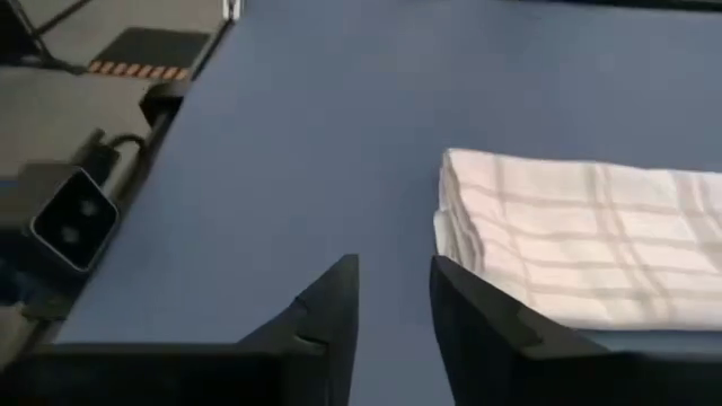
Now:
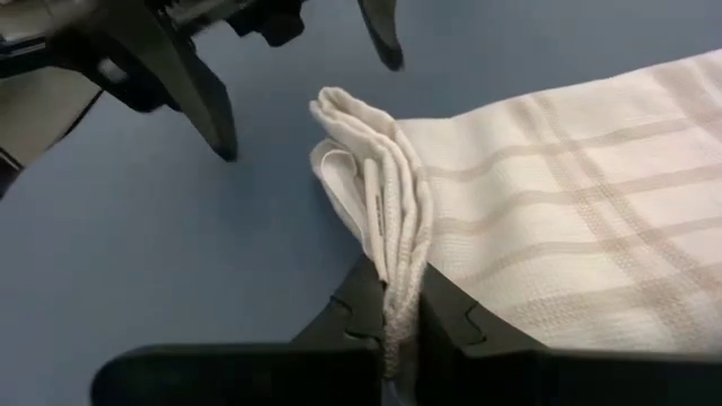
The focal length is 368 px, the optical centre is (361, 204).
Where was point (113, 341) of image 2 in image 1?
[280, 219]
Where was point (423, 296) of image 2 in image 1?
on the gripper
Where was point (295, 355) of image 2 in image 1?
on the gripper
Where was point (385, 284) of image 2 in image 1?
on the gripper
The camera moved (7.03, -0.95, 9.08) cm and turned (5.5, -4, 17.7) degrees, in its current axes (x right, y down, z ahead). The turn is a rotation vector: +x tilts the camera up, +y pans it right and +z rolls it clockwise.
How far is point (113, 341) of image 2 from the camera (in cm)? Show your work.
Same point in image 1: (280, 219)
Lens distortion: small
Without the rotation = (280, 219) rotated by (-5.5, 4, -17.7) degrees = (319, 274)
Shift in x = 319 − 113 = 206 px
Pixels from centre = 319 − 361 = -42 px
Depth = (focal length × move right − pixels from centre × move ahead) ÷ shift = (368 × 7.03 − (-42) × 9.08) ÷ 206 = (2587.04 − (-381.36)) ÷ 206 = 2968.4 ÷ 206 = 14.4 cm
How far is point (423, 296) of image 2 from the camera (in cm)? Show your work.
Same point in image 1: it moves with the camera, so can't triangulate
Depth ≈ 7.8 cm
